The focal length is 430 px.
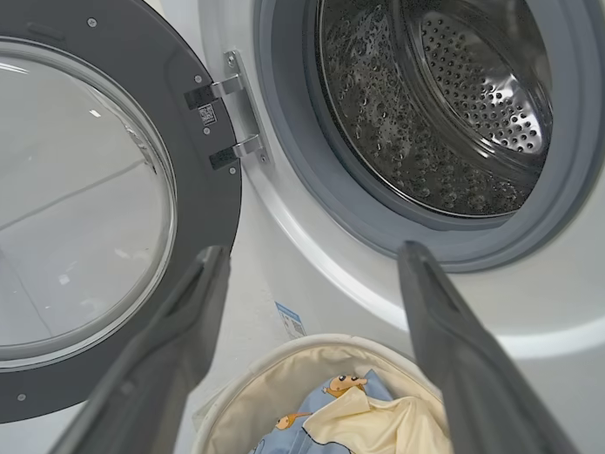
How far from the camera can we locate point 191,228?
0.495 m

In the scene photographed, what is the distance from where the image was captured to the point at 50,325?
48.8cm

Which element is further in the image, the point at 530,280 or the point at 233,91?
the point at 233,91

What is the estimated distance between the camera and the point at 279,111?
46.3 cm

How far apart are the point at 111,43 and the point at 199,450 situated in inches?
15.52

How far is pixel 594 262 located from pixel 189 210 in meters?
0.385

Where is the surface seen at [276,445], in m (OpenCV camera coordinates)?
(-0.026, 0.213, 0.437)

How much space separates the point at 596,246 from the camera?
0.937 feet

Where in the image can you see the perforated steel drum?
(455, 77)

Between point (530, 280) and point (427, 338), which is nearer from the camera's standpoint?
point (427, 338)

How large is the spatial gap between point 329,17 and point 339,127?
122mm

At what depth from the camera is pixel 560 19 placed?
22.4 centimetres

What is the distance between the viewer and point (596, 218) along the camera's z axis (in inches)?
10.83

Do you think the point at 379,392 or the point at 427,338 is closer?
the point at 427,338

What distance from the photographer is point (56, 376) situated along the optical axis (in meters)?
0.491

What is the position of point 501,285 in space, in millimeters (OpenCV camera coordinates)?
(170, 50, 368)

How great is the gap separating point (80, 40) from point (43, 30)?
29 millimetres

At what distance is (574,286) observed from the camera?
314mm
